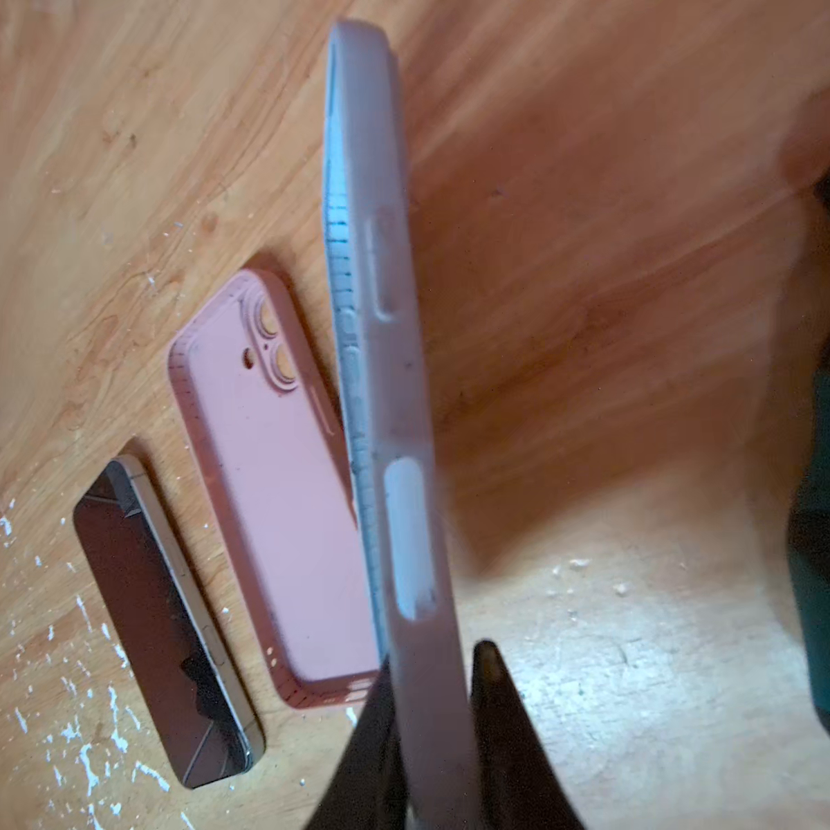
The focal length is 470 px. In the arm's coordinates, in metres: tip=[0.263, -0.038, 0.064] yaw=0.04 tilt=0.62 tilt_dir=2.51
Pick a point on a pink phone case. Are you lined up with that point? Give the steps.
Pink phone case: pixel (260, 416)
Going straight down, the gripper lands at: (519, 566)
Error right in the picture ≈ -0.106 m
Error up in the picture ≈ 0.036 m
Picture right, in the arm's axes = (cos(yaw), sin(yaw)) = (cos(0.04), sin(0.04)) = (0.999, 0.040)
Picture up, in the arm's axes = (-sin(yaw), cos(yaw)) = (-0.040, 0.999)
Move = error right * picture right + error up * picture up = -0.106 * (0.999, 0.040) + 0.036 * (-0.040, 0.999) = (-0.107, 0.032) m
Target = tip + move = (0.263, -0.038) + (-0.107, 0.032) = (0.156, -0.006) m
Distance to move = sqrt((-0.107)^2 + 0.032^2) = 0.112 m
Lined up (within 0.02 m)? 0.112 >= 0.02, so no
